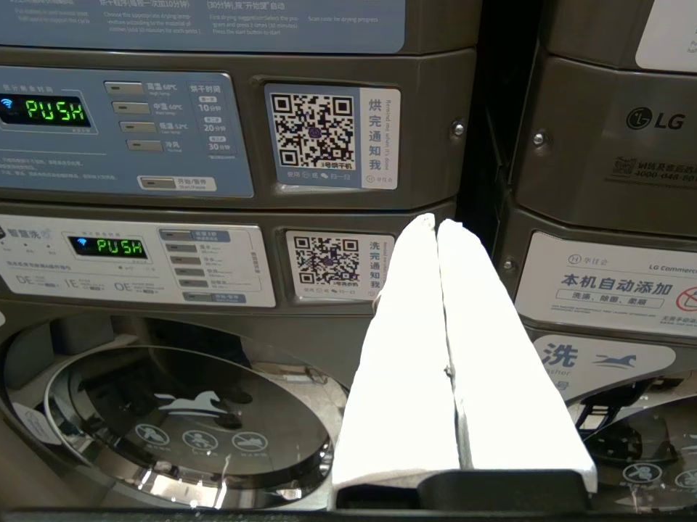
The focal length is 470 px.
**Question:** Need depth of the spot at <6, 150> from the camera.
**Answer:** approximately 40.8 cm

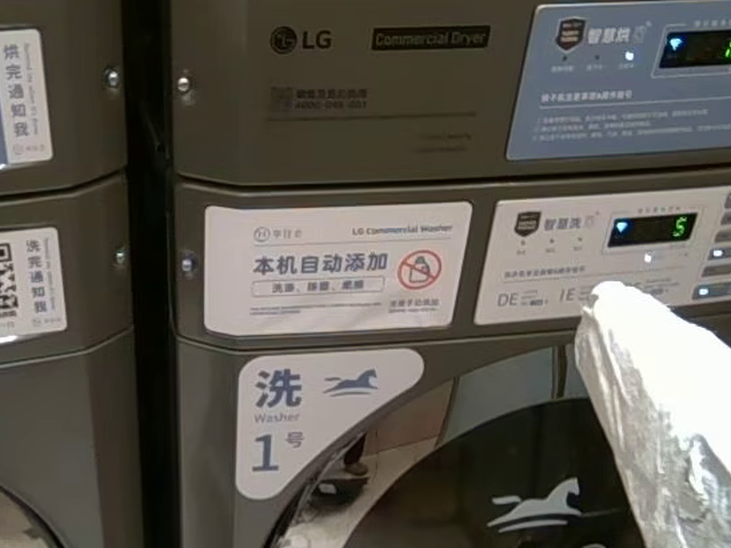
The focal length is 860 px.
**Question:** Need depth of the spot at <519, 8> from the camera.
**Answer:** approximately 58.8 cm

